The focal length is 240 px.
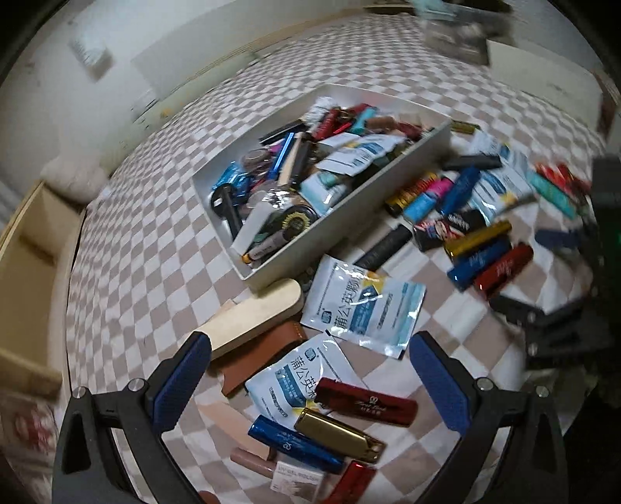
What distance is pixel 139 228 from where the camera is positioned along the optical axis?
0.423 meters

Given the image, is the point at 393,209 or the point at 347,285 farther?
the point at 393,209

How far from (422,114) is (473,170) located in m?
0.113

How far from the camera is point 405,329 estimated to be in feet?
0.602

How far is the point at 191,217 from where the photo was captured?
1.223ft

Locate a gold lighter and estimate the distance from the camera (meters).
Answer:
[339,434], 0.149 meters

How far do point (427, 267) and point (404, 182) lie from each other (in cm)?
10.1

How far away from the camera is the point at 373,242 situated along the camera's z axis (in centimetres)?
23.6

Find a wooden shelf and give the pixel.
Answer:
(27,271)

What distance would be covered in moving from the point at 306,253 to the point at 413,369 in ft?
0.463

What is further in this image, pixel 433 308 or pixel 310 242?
pixel 310 242

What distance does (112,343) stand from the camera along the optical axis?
283mm

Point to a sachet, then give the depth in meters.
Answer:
(299,372), 0.188 meters

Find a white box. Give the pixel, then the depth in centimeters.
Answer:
(408, 166), 22.3 centimeters

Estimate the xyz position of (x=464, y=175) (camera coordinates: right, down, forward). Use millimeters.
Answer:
(177, -103, 214)

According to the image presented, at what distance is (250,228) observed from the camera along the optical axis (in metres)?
0.253

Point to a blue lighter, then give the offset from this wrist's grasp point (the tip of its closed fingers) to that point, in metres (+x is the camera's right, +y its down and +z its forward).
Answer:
(294, 443), offset (-0.010, 0.105, 0.019)

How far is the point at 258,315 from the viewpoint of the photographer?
0.208 meters

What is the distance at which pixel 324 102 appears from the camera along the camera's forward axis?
33.4cm

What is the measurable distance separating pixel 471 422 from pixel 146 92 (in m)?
1.369

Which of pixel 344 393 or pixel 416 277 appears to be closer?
pixel 344 393

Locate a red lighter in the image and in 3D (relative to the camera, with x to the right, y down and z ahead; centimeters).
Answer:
(367, 401), at (4.4, 10.2, 15.4)

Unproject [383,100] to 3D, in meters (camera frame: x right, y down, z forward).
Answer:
(0.117, -0.257, 0.292)
